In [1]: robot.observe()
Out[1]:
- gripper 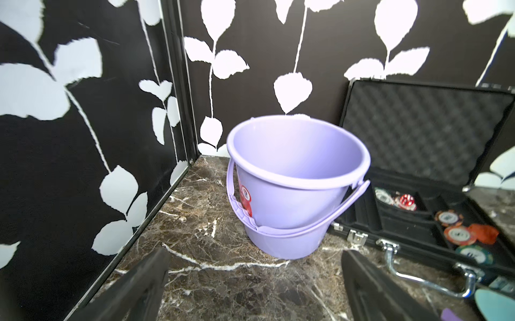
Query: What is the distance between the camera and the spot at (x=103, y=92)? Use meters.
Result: 0.303 meters.
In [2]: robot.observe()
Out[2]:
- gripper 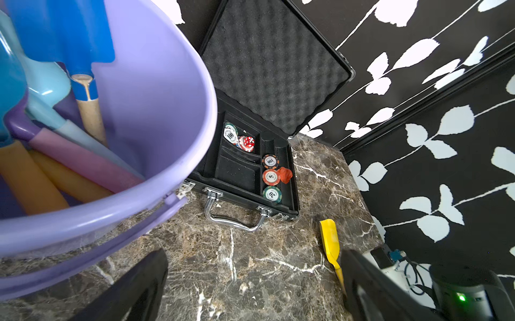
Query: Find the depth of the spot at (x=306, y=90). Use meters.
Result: 0.424 meters.
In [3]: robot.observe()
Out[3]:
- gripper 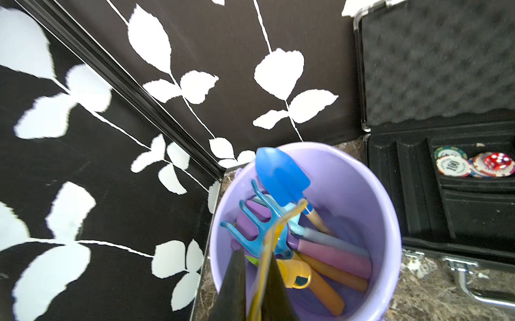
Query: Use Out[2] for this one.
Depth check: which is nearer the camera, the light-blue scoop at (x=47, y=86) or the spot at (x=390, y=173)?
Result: The light-blue scoop at (x=47, y=86).
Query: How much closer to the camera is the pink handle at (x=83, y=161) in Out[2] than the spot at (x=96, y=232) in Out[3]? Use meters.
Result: 0.139 meters.
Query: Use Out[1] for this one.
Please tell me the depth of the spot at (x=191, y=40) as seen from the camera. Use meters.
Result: 0.466 meters.
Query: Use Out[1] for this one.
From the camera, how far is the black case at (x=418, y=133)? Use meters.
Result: 0.422 meters.
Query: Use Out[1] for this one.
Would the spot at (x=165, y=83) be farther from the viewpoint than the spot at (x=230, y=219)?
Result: Yes.
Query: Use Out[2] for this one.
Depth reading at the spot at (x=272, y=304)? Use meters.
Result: 0.288 meters.
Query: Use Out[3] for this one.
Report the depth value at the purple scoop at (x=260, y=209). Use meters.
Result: 0.280 meters.
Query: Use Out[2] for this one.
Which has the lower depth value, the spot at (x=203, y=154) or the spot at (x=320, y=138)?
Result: The spot at (x=203, y=154).
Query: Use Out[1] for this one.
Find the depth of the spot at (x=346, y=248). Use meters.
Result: 0.328 meters.
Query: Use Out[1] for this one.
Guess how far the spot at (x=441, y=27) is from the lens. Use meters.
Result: 0.382 meters.
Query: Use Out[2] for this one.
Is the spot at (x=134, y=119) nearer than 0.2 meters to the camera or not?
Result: No.
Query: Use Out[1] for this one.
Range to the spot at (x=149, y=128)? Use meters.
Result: 0.419 meters.
